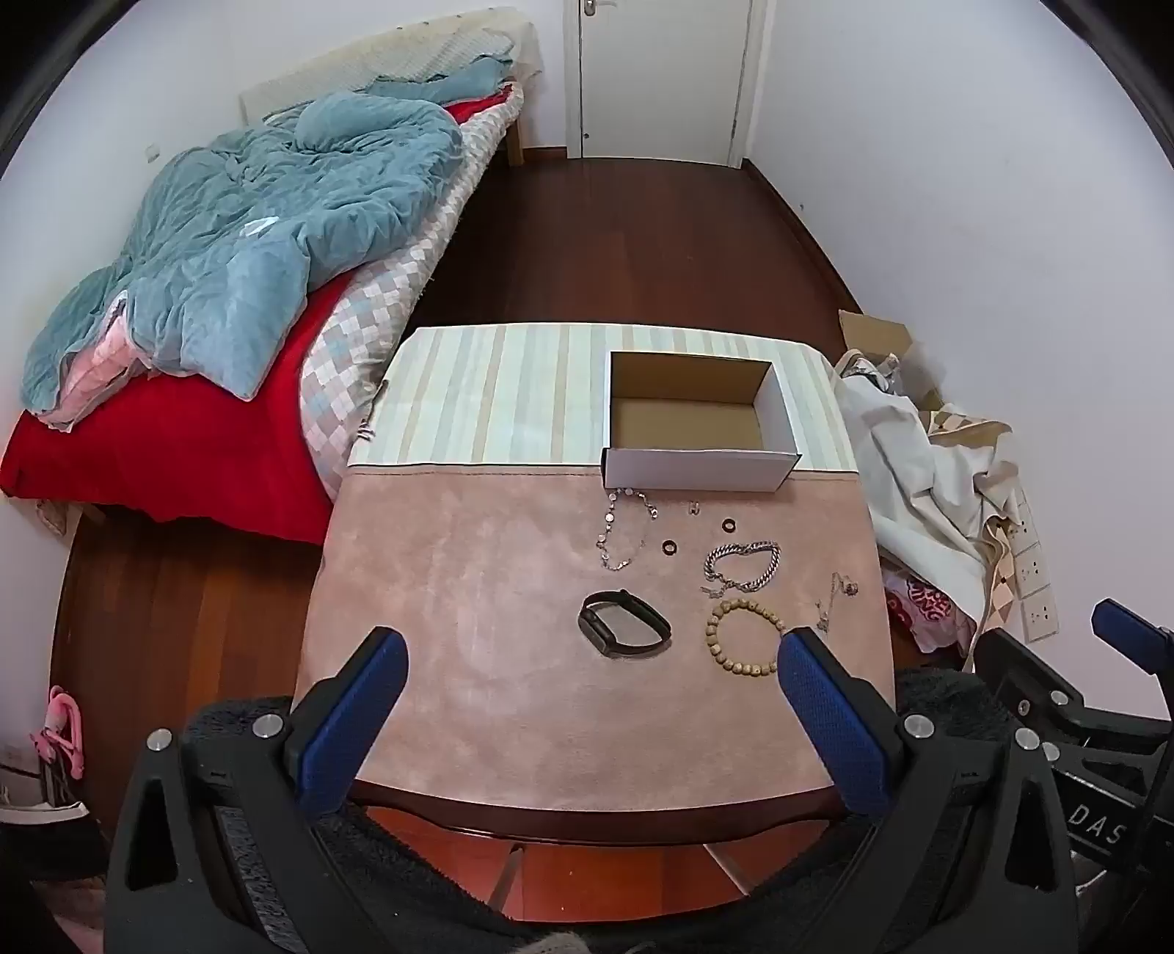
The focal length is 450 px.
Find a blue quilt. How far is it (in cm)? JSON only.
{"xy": [320, 194], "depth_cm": 64.8}
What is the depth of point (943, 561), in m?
0.645
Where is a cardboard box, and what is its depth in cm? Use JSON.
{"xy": [690, 422], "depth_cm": 48.1}
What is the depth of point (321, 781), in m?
0.060
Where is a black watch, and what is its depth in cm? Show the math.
Position in the image: (596, 630)
Opposite edges: (579, 624), (668, 622)
Apparent size = sqrt((668 - 579)^2 + (624 - 622)^2) = 89 px
True size ≈ 7.5 cm
Distance = focal length * true size / apparent size = 450 * 7.5 / 89 = 37.9 cm
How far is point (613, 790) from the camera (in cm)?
31.1
